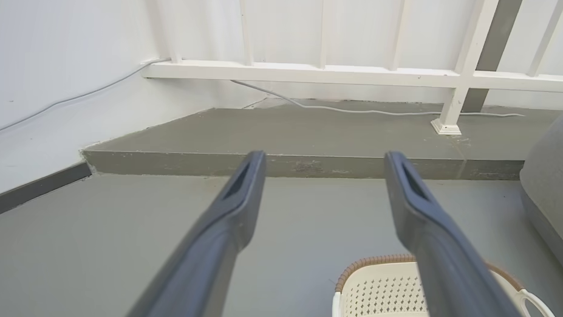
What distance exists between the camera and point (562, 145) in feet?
1.667

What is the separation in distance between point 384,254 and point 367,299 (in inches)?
5.98

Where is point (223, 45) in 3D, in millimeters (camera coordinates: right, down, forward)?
(-176, -350, 918)

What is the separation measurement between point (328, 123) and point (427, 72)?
0.319 metres

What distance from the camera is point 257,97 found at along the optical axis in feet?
3.386

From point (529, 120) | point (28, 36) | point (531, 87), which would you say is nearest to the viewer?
point (28, 36)

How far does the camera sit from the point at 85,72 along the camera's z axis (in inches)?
28.68

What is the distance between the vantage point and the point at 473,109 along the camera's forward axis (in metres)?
0.994

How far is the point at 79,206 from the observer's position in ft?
2.532

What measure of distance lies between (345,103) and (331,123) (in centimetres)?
17.0

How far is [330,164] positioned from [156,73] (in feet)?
1.715

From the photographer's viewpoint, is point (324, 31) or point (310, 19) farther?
point (310, 19)

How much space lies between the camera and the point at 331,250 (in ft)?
2.098

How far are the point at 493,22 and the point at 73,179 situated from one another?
130.5 cm

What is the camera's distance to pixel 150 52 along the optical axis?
0.796m

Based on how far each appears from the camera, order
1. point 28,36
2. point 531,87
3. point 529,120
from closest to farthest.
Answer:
point 28,36, point 531,87, point 529,120

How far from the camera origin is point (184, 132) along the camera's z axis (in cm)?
88.7

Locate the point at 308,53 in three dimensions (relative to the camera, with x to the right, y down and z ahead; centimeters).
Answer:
(9.4, -36.1, 99.2)

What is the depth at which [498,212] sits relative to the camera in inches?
27.31

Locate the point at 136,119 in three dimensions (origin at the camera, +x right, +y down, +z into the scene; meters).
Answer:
(-0.406, -0.111, 0.871)

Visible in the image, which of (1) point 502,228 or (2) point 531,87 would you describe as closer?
(1) point 502,228

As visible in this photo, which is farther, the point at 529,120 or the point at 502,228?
the point at 529,120

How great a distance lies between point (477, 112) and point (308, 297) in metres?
0.894
